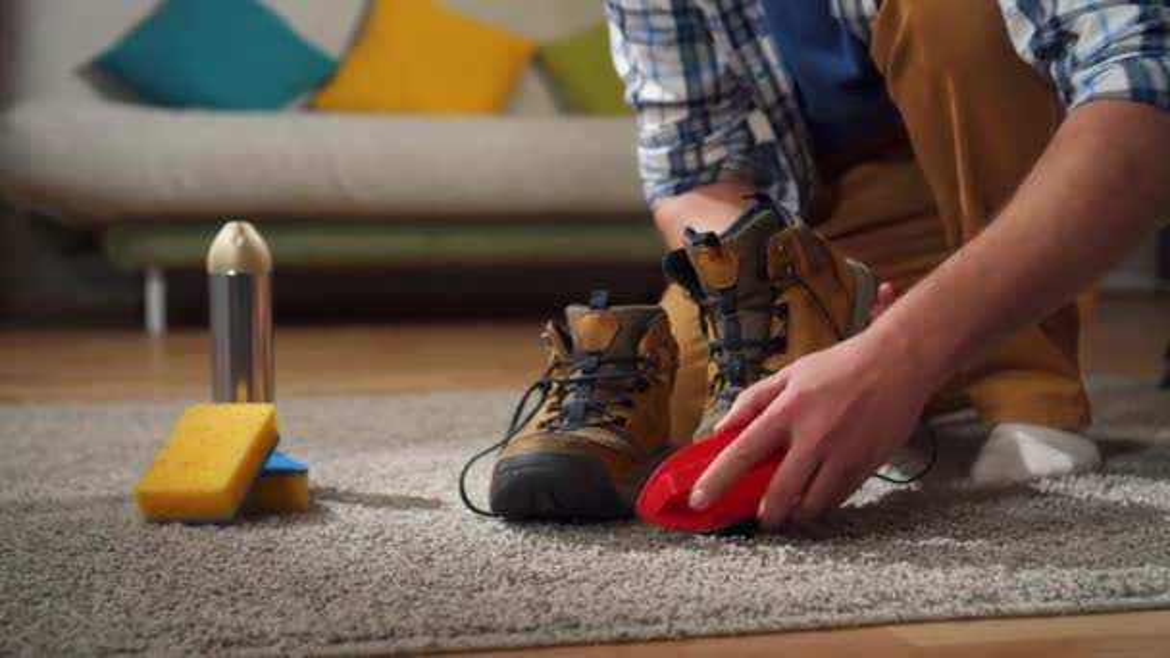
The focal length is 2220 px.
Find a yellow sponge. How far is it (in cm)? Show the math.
Pixel: (208, 462)
Opposite edges: (147, 520), (274, 406)
Size in the image = sqrt((274 - 147)^2 + (520 - 406)^2) = 171 px
Actual size ≈ 12.6 cm
Depth = focal length * actual size / size in the image = 2220 * 12.6 / 171 = 163.6 cm
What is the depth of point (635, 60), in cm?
213.8
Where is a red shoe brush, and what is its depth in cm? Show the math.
Pixel: (684, 478)
Opposite edges: (637, 505), (778, 466)
Size in the image = sqrt((778 - 637)^2 + (505 - 466)^2) = 146 px
Actual size ≈ 10.0 cm
Depth = focal length * actual size / size in the image = 2220 * 10.0 / 146 = 152.1 cm
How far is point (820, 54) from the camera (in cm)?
201.2
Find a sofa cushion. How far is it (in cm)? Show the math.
Pixel: (585, 72)
Opposite edges: (564, 37), (610, 112)
Size in the image = sqrt((610 - 564)^2 + (112 - 37)^2) = 88 px
Actual size ≈ 16.1 cm
Depth = focal length * actual size / size in the image = 2220 * 16.1 / 88 = 406.2 cm
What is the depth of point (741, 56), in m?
2.113
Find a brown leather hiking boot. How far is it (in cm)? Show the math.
Pixel: (766, 299)
Opposite edges: (695, 431), (828, 245)
Size in the image = sqrt((828 - 695)^2 + (431 - 245)^2) = 229 px
Actual size ≈ 17.4 cm
Depth = focal length * actual size / size in the image = 2220 * 17.4 / 229 = 168.7 cm
